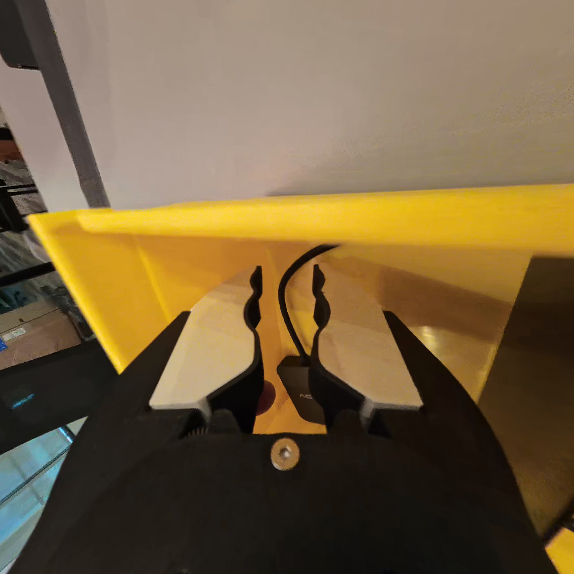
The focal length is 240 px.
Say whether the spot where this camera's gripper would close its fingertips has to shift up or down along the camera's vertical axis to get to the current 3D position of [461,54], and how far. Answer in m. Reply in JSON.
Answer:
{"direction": "up", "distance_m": 0.071}

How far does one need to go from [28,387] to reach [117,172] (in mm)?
771

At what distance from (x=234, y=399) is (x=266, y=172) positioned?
126mm

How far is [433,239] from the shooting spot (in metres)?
0.05

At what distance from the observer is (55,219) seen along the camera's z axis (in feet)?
0.25

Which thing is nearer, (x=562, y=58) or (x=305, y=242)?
(x=562, y=58)

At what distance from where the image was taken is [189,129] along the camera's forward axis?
0.16 m

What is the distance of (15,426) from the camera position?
717 millimetres

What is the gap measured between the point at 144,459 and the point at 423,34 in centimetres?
15.3

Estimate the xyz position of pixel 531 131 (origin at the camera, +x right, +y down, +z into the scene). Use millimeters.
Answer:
(85, -54, 84)

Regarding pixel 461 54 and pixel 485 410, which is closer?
pixel 461 54

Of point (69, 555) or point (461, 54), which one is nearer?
point (69, 555)

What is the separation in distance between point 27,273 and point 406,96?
1679 mm

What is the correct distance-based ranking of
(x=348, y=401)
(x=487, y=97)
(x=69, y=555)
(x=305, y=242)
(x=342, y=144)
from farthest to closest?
1. (x=305, y=242)
2. (x=342, y=144)
3. (x=487, y=97)
4. (x=348, y=401)
5. (x=69, y=555)

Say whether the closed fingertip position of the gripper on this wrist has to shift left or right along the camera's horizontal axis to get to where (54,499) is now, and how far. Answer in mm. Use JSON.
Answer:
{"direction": "left", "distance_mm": 45}

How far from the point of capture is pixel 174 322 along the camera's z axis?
3.44 inches

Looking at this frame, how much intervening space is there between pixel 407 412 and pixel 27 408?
1049mm

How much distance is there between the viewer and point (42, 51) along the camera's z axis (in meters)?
0.20

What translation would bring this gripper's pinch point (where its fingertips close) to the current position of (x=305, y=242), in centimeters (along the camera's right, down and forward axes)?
(1.1, -1.6, 0.1)

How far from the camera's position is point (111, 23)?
15.3cm

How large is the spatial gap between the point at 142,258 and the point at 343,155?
104 mm

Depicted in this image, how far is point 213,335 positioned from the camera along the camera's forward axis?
8.2 centimetres

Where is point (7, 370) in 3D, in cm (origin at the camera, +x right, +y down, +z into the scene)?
(-66.9, 20.1, 57.7)

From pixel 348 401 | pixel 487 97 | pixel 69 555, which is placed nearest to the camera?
pixel 69 555

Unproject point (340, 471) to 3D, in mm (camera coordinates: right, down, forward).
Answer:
(10, 36, 46)

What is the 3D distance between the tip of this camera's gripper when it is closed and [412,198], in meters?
0.09

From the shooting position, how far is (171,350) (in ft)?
0.25
